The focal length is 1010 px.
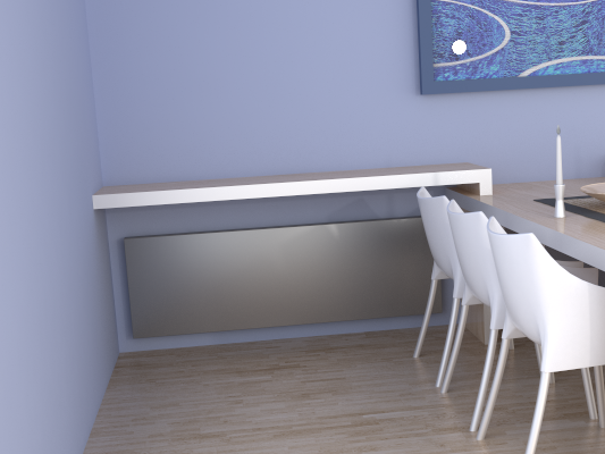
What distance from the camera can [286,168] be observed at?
5.05m

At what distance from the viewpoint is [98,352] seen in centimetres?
429

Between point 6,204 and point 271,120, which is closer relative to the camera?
point 6,204

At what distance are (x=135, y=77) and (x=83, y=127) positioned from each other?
602mm

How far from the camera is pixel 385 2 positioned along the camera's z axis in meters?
4.99

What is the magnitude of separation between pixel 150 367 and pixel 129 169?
974 millimetres

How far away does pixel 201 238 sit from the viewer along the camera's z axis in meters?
4.98

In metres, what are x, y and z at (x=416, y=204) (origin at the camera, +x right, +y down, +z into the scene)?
(0.58, -0.11, 5.13)

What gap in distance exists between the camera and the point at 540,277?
9.78 ft

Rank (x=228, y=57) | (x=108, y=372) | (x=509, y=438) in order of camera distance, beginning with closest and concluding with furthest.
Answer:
(x=509, y=438)
(x=108, y=372)
(x=228, y=57)

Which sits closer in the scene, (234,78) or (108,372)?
(108,372)

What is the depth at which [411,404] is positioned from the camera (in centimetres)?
394

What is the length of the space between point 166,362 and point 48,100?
67.1 inches

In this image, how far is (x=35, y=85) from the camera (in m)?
3.32

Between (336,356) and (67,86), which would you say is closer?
(67,86)

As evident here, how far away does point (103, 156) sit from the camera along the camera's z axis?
4966 mm

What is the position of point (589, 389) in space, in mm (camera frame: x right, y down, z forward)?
(1050, 595, 3620)

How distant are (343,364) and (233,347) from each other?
70 cm

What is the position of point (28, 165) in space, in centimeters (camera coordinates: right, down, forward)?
(-82, -18, 308)

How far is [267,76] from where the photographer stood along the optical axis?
4.99 metres

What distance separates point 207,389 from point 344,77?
1709 mm

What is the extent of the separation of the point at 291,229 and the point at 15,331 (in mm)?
2441

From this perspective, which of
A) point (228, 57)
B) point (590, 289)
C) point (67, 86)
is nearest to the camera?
point (590, 289)
